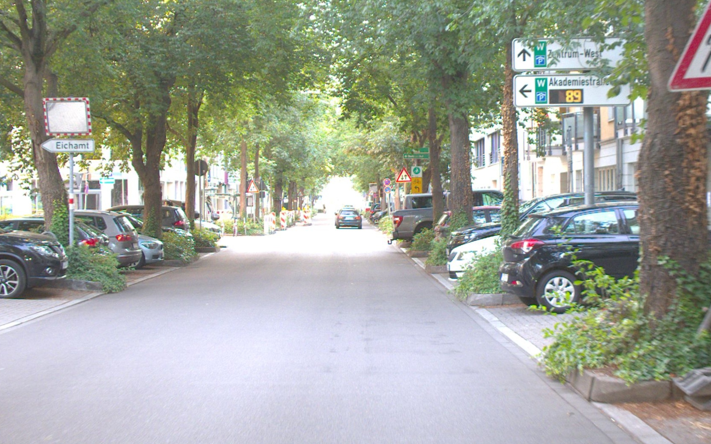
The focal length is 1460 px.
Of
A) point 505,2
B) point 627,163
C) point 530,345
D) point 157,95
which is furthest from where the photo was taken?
point 627,163

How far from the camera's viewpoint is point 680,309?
11.4 metres

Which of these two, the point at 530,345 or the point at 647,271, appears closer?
the point at 647,271

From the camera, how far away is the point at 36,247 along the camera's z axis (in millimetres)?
25728

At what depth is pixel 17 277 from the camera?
1014 inches

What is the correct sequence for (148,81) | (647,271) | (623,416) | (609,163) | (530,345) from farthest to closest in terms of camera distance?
(609,163)
(148,81)
(530,345)
(647,271)
(623,416)

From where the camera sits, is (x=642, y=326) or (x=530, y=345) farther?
(x=530, y=345)

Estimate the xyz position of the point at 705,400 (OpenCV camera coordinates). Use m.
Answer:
(2.55, 1.29, 10.62)

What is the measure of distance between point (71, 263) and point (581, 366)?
15.5 metres

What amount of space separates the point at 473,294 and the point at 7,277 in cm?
823

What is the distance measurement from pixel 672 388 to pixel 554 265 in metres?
9.51

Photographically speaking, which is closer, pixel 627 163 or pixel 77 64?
pixel 77 64

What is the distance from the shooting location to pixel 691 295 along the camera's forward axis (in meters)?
11.4

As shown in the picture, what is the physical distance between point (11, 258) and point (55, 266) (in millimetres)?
789

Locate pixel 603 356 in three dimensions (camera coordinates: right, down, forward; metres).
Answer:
(2.04, 1.10, 11.98)

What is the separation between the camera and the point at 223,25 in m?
36.9

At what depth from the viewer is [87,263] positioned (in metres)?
28.1

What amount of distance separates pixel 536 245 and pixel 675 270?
9070 millimetres

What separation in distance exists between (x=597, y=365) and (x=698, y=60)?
287cm

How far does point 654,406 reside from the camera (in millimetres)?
10794

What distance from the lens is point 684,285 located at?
1137 cm

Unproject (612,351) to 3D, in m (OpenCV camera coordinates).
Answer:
(2.09, 1.05, 11.83)

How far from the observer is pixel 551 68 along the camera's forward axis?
22.5 meters
